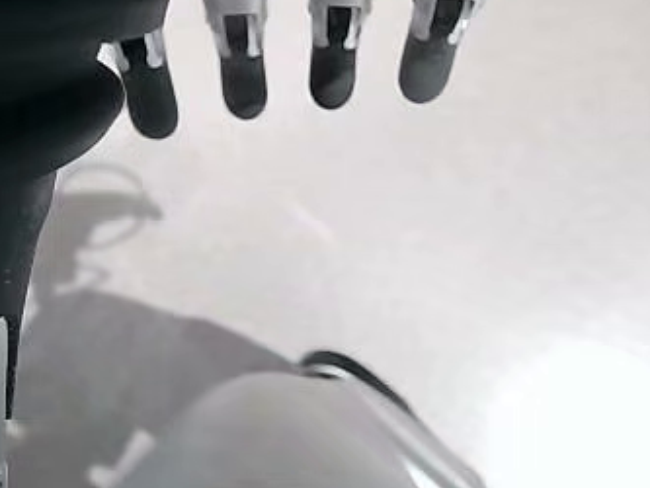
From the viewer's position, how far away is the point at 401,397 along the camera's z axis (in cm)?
54.8

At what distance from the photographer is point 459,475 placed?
20.90 inches

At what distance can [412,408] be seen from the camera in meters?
0.55

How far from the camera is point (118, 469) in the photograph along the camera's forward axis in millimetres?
587

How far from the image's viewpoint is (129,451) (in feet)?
1.93
